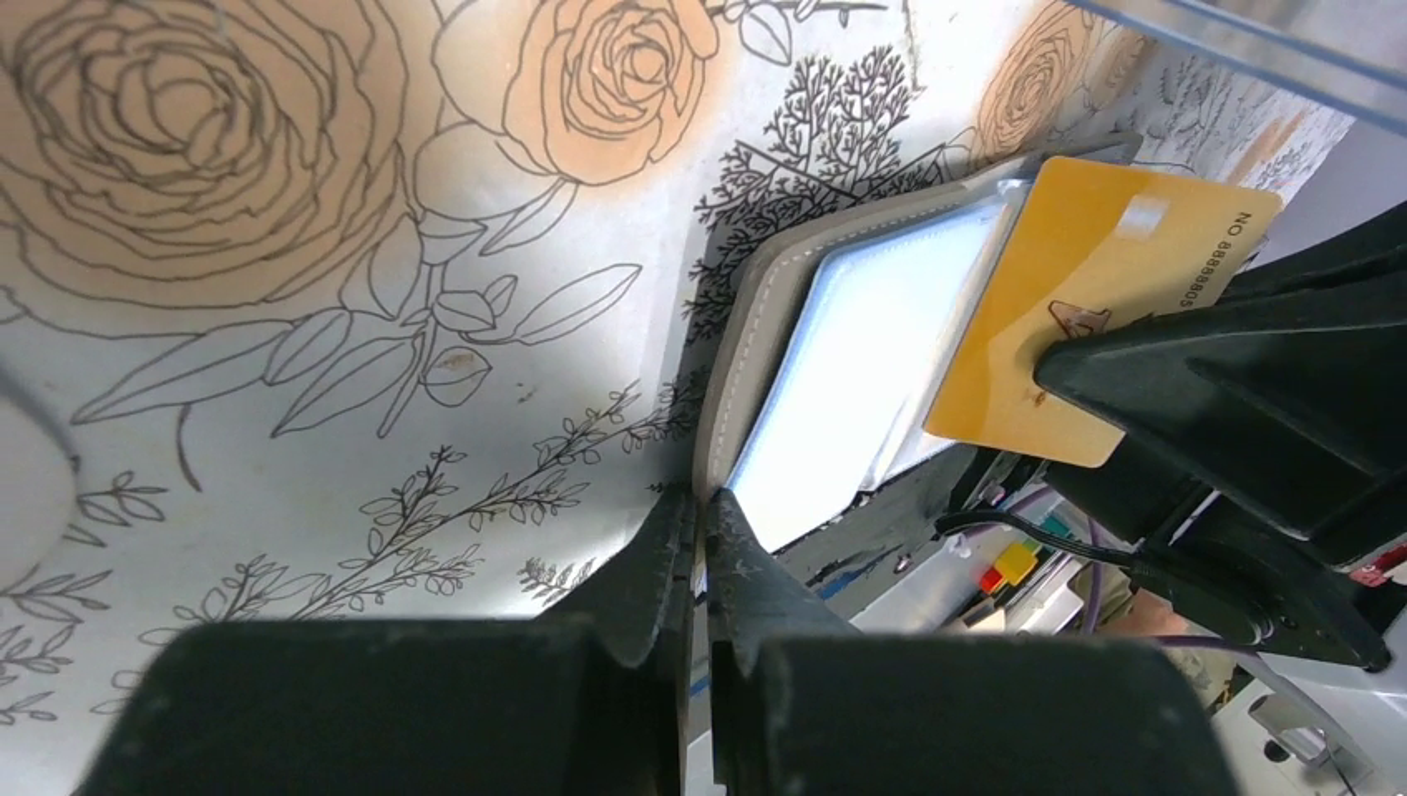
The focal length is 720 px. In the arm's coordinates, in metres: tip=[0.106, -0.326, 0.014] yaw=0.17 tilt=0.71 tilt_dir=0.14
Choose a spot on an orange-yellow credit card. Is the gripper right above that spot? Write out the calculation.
Orange-yellow credit card: pixel (1130, 244)
Where the gripper would land: (683, 482)
Error right in the picture ≈ 0.113 m
Error up in the picture ≈ 0.022 m
Picture right, in the arm's axes = (cos(yaw), sin(yaw)) = (cos(0.17), sin(0.17)) = (0.986, 0.169)
Picture up, in the arm's axes = (-sin(yaw), cos(yaw)) = (-0.169, 0.986)
Move = error right × picture right + error up × picture up = 0.113 × (0.986, 0.169) + 0.022 × (-0.169, 0.986) = (0.108, 0.041) m
Goal = tip + move = (0.106, -0.326) + (0.108, 0.041) = (0.214, -0.285) m
Distance to move = √(0.108² + 0.041²) = 0.116 m
Lined up (within 0.02 m)? 0.116 ≥ 0.02, so no
